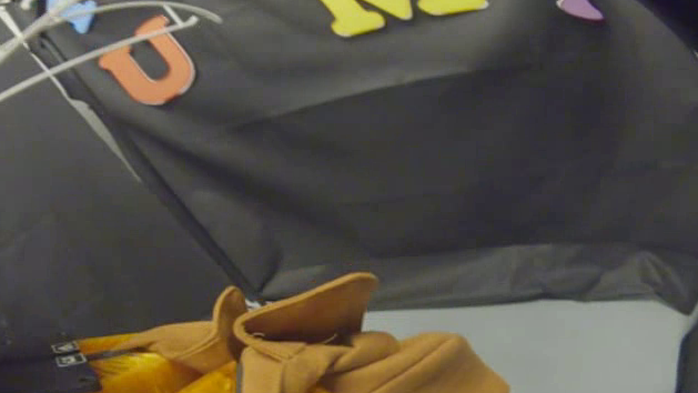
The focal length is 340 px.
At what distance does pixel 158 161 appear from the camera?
76.0cm

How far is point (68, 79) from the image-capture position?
58.4 centimetres

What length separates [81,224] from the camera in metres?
0.750

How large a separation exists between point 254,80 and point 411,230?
60.6cm

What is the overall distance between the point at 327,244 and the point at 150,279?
0.582m

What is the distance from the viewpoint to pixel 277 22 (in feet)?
2.064

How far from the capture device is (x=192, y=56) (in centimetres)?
64.7

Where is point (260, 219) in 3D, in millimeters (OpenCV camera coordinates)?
(-243, 70, 899)

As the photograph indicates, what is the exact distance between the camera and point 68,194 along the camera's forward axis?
27.44 inches

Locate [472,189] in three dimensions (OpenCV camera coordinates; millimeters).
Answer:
(342, -40, 864)

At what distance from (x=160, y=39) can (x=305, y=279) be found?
0.871 meters

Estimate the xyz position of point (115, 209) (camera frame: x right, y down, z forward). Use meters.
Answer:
(-0.626, 0.013, 0.761)

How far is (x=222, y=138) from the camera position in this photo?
2.526ft

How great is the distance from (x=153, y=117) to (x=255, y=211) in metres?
0.398

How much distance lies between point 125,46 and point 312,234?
2.511ft

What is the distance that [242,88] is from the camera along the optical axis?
71.1 centimetres

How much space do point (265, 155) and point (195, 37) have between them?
385 mm

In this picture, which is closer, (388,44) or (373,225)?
(388,44)

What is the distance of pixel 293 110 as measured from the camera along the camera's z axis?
0.752 meters

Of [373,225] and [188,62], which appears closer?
[188,62]
